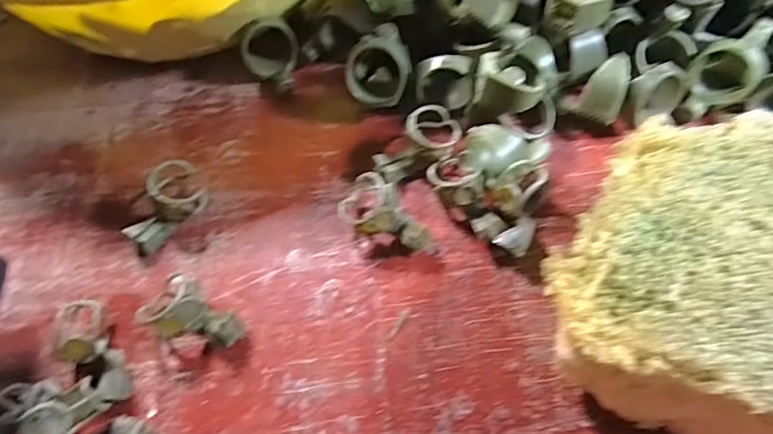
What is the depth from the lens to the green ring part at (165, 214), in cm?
19.7
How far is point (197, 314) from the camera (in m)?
0.166
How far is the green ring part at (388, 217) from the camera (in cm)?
18.9
